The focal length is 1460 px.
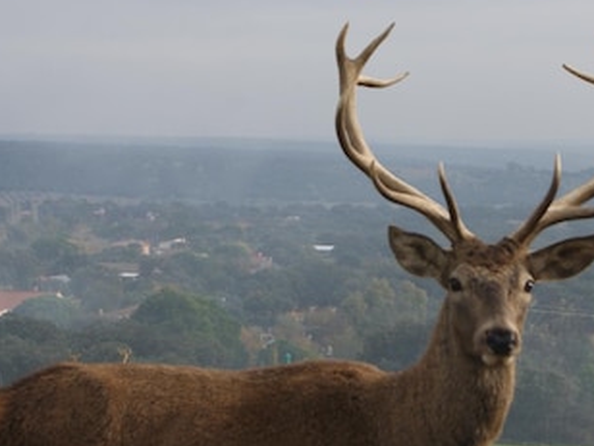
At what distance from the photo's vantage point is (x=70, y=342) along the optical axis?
171 ft

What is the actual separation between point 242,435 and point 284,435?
8.3 inches

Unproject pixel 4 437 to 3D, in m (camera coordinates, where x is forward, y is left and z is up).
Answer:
(7.18, 1.43, -1.05)

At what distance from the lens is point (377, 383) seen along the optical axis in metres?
7.65

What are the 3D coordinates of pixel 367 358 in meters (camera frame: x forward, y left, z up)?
(51.96, -2.51, -4.82)

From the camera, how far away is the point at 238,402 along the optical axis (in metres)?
7.46

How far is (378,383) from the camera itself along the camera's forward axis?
765 cm

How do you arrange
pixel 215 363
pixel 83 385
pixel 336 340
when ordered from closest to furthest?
pixel 83 385
pixel 215 363
pixel 336 340

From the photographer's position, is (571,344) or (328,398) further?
(571,344)

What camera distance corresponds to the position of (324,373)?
305 inches

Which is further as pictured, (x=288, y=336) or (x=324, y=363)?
(x=288, y=336)

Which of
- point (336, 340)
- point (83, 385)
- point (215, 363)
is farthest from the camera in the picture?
point (336, 340)

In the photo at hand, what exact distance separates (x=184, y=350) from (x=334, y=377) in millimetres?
46203

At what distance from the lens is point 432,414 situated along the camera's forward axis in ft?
23.9

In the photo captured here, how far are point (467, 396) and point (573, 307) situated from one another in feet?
232

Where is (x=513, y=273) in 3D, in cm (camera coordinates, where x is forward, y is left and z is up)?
(734, -110, -25)

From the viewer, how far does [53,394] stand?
7.32 m

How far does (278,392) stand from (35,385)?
4.04 feet

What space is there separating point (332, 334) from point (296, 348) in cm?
383

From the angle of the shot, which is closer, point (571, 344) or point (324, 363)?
point (324, 363)

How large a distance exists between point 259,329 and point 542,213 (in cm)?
7083

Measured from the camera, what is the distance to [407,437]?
728cm

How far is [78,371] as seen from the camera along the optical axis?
746 cm
